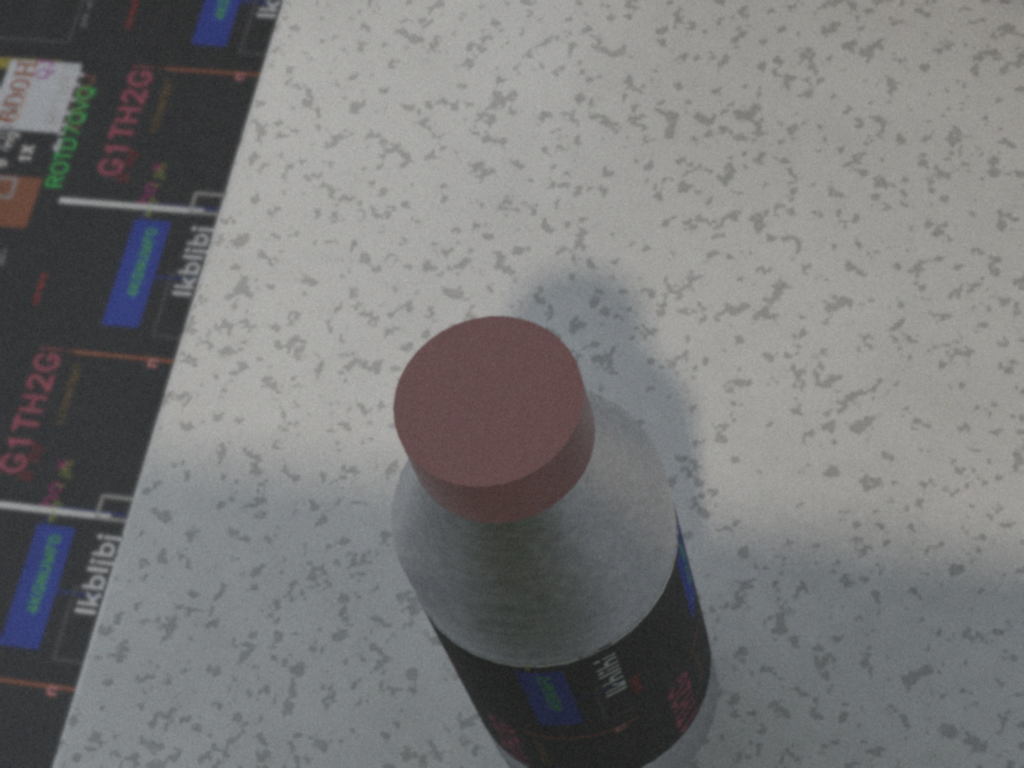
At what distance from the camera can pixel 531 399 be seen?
0.36 meters

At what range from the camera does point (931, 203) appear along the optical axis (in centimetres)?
50.6

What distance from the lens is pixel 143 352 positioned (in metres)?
1.44

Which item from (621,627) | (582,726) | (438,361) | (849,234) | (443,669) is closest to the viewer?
(438,361)

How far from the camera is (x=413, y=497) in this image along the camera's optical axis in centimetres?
37.7

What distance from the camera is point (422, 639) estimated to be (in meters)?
0.48

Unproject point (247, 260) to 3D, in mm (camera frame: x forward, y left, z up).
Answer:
(531, 61, 28)

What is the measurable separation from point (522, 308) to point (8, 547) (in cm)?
93.2

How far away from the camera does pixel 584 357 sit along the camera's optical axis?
0.50 m

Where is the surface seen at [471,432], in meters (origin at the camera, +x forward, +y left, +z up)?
(0.355, 0.006, -0.007)

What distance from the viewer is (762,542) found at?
47.5cm

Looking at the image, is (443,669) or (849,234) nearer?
(443,669)

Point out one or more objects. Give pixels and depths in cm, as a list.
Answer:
- bottle (548, 554): 36.8 cm

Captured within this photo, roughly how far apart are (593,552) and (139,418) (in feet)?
3.50

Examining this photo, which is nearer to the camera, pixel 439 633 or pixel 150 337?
pixel 439 633

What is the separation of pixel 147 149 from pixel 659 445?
1070mm

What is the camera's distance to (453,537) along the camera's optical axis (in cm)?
37.0

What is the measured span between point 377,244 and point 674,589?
0.510 ft
